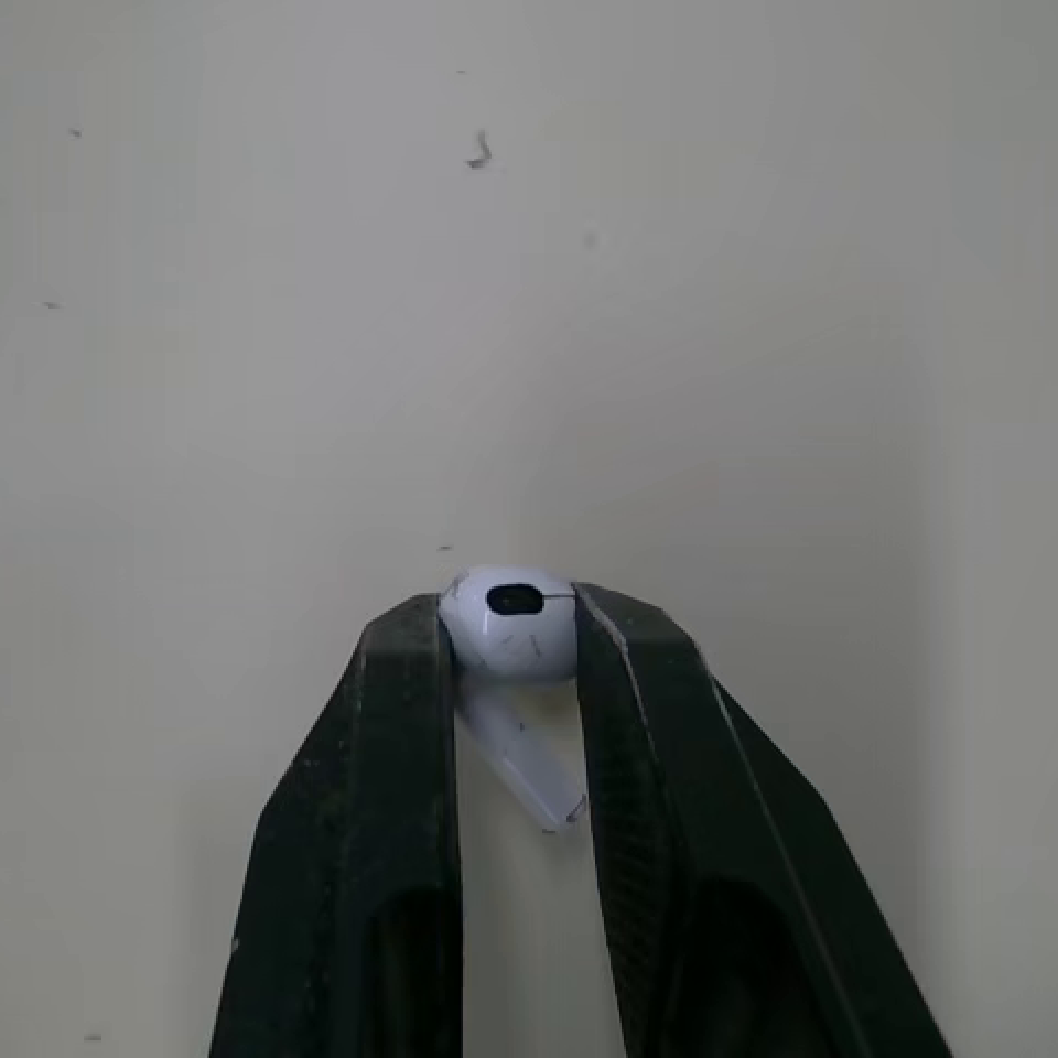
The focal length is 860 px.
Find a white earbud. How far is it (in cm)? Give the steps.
Position in the image: (508, 616)
Edges: (504, 568), (517, 795)
Span in the image = √((517 − 504)² + (795 − 568)²) = 227 px
Physical span ≈ 2.6 cm
Depth = focal length × physical span / span in the image = 860 × 2.6 / 227 = 9.9 cm
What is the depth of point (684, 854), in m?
0.061
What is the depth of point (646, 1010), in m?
0.070
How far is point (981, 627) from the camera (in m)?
0.105
